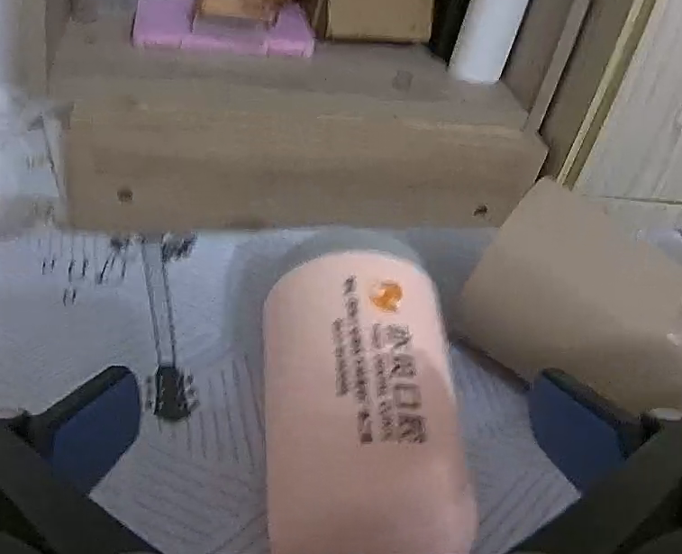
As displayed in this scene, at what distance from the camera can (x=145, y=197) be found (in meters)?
0.592

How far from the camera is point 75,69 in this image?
21.41 inches

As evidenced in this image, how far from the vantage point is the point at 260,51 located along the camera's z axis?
0.609 metres

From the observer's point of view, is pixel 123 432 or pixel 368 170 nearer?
pixel 123 432

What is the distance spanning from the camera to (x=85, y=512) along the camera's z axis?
0.235 ft

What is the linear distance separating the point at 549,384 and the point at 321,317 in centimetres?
8.6

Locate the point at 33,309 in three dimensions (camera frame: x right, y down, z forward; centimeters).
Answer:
(-12.1, 1.5, 24.7)

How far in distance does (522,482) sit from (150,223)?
0.466 meters

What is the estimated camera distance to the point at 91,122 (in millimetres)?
527

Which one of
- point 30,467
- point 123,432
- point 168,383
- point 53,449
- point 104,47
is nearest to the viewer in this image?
point 30,467

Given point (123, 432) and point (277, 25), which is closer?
point (123, 432)

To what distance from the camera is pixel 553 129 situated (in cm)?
64.3

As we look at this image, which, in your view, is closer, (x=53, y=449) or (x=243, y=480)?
(x=53, y=449)

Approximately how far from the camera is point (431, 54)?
2.255ft

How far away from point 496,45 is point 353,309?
0.525m

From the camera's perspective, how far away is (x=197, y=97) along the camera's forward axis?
0.550 metres

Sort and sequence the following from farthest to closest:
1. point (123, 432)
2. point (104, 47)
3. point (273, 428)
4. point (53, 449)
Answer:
point (104, 47), point (273, 428), point (123, 432), point (53, 449)

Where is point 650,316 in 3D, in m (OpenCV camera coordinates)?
(0.111, 0.016, 0.225)

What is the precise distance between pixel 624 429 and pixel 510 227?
0.472ft

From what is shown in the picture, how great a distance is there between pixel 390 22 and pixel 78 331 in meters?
0.516

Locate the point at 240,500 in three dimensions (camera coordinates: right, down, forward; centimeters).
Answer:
(-3.3, 7.5, 21.5)

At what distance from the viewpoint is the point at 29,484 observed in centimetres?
7.5

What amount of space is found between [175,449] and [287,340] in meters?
0.059
